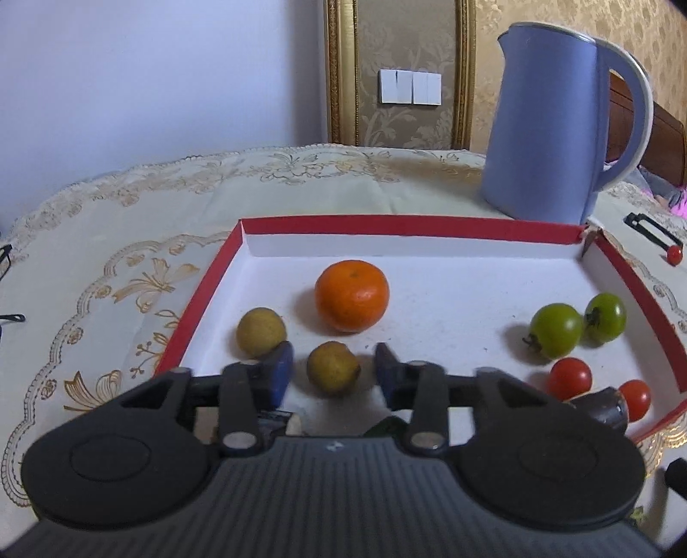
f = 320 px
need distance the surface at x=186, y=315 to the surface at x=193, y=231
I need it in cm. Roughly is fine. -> approx. 16 cm
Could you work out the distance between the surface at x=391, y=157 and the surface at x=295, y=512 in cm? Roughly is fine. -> approx. 49 cm
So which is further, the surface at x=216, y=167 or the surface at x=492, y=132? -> the surface at x=216, y=167
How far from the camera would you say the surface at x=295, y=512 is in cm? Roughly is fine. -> approx. 4 cm
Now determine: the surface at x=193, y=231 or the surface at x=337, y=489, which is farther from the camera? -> the surface at x=193, y=231
